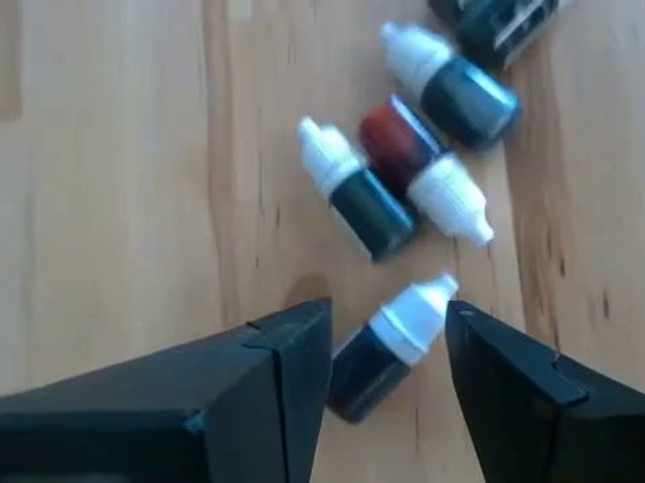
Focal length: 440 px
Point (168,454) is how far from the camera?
0.037 meters.
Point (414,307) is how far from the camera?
0.114 meters.
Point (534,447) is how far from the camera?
0.062 meters.
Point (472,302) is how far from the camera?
0.123 meters.
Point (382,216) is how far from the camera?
0.117 meters.
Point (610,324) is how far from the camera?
0.112 meters.
